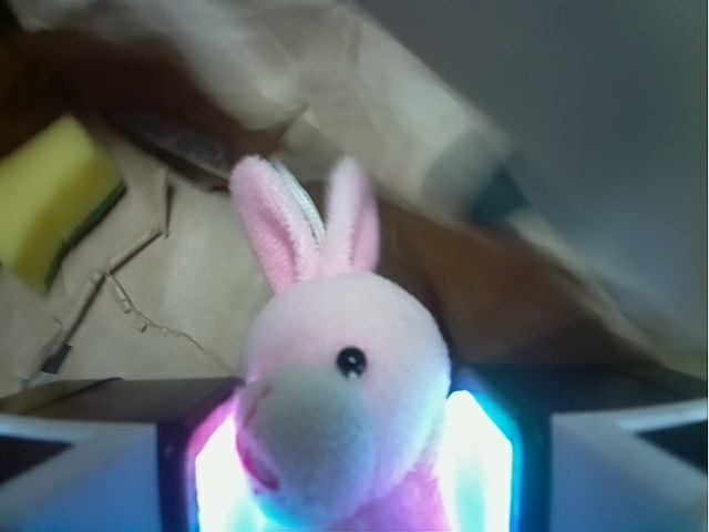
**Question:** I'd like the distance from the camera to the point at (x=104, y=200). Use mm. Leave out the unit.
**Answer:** 156

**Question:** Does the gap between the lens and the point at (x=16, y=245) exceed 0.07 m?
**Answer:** Yep.

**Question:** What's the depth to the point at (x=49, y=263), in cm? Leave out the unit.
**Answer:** 14.7

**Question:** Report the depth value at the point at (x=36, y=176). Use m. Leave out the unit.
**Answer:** 0.132

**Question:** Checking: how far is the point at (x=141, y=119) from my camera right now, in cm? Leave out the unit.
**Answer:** 16.3

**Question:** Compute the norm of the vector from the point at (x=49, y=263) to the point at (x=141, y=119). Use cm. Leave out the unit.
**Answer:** 7.6

